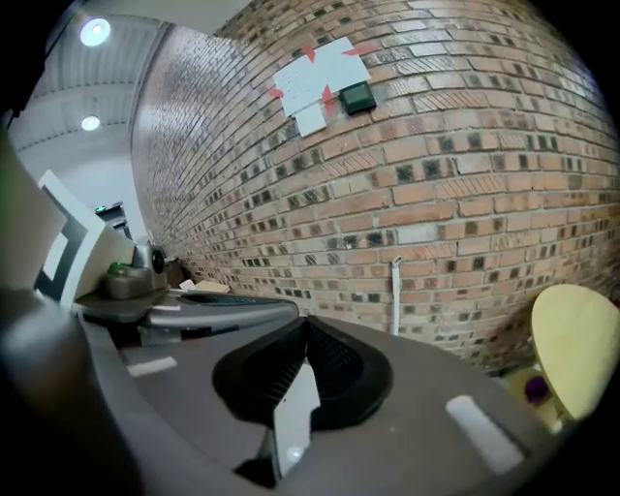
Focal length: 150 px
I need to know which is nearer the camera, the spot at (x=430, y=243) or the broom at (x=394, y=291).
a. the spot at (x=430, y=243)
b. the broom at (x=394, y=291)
a
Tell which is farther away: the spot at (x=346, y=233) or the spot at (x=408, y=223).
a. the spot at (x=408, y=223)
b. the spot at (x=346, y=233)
b
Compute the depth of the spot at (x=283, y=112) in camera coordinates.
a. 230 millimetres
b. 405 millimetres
b
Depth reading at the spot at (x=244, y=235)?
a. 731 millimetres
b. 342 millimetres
a
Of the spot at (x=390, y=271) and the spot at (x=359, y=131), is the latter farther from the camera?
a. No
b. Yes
a
